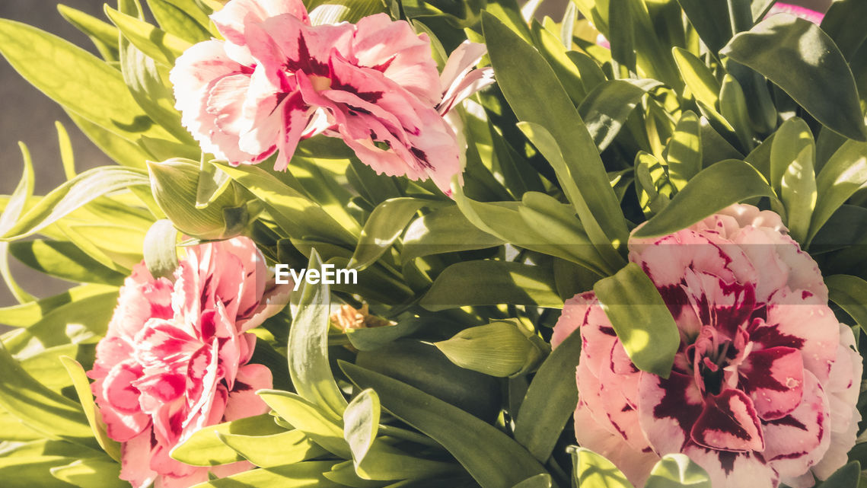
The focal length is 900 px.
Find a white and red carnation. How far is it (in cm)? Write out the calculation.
Position in the image: (725, 363)
Opposite edges: (552, 339), (859, 384)
Apparent span = √((859 - 552)² + (384 - 339)²) = 310 px
Physical span ≈ 5.1 cm
Distance = focal length · physical span / apparent span = 900 · 5.1 / 310 = 14.8 cm
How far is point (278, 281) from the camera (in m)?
0.187
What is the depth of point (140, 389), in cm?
18.4
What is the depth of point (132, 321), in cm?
18.8
